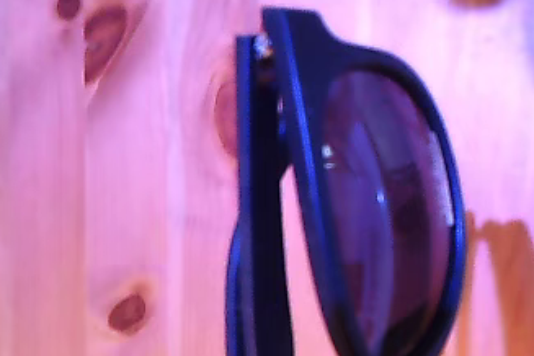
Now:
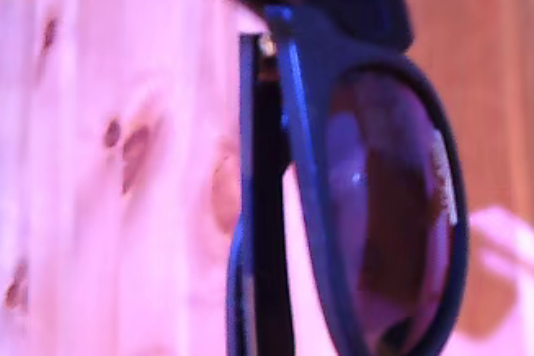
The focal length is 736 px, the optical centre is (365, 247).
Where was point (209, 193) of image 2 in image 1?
[213, 108]
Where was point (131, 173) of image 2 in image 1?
[99, 60]
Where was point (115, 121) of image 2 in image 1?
out of view
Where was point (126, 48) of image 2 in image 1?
out of view
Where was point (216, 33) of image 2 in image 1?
out of view
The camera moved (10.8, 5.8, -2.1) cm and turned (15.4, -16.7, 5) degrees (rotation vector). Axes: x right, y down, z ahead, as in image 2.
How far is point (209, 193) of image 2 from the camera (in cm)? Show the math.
Same point in image 1: (213, 108)
Lens distortion: small
With the camera's turn undone = (213, 108) rotated by (-15.4, 16.7, -5) degrees = (429, 313)
Disparity in x = 429 − 209 = 220 px
Pixels from centre = 429 − 365 = 64 px
Depth = (focal length × move right − pixels from centre × move ahead) / disparity = (736 × 10.8 − 64 × (-2.1)) / 220 = (7948.8 − (-134.4)) / 220 = 8083.2 / 220 = 36.7 cm
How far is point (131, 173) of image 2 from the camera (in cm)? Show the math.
Same point in image 1: (99, 60)
Lens distortion: small
With the camera's turn undone = (99, 60) rotated by (-15.4, 16.7, -5) degrees = (323, 280)
Disparity in x = 323 − 131 = 192 px
Pixels from centre = 323 − 365 = -42 px
Depth = (focal length × move right − pixels from centre × move ahead) / disparity = (736 × 10.8 − (-42) × (-2.1)) / 192 = (7948.8 − 88.2) / 192 = 7860.6 / 192 = 40.9 cm
